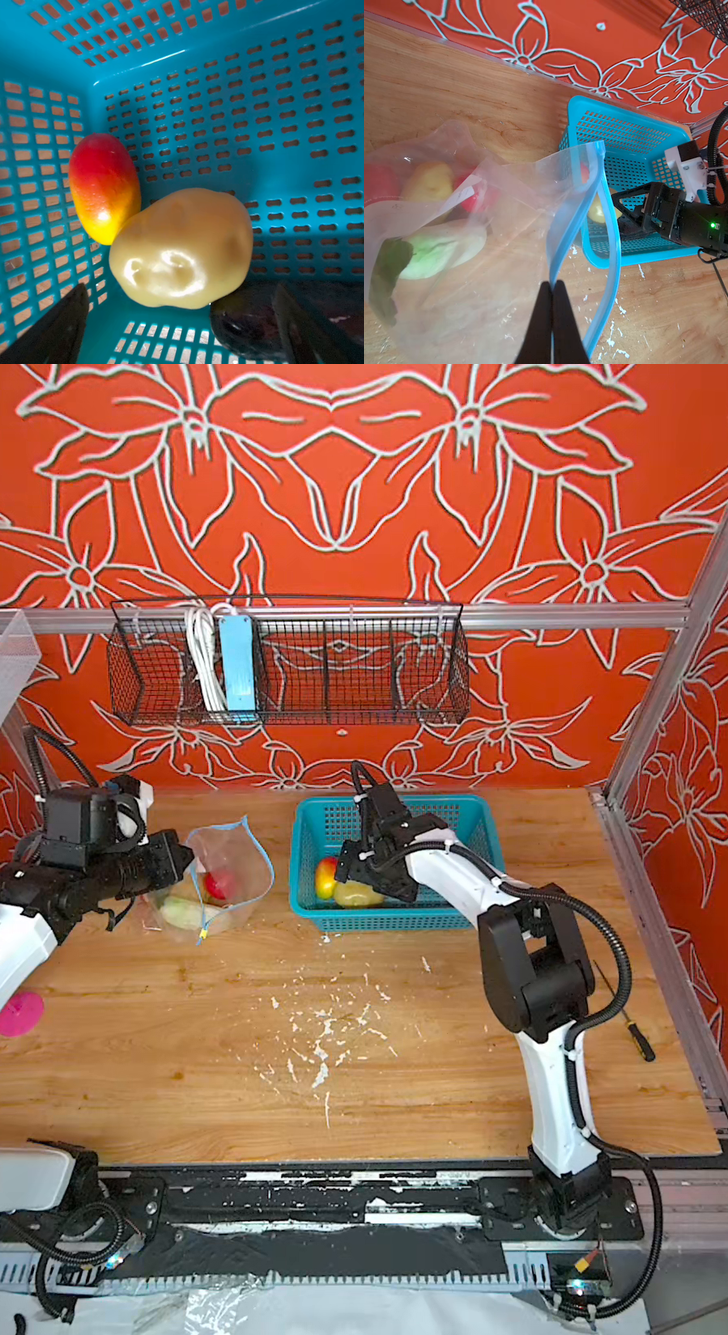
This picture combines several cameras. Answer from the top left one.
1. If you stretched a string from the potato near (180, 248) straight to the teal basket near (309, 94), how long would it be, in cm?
12.3 cm
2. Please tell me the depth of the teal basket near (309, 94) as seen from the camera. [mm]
133 mm
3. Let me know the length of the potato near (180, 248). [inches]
3.4 in
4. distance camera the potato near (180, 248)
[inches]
4.3 in
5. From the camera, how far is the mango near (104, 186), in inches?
5.4 in
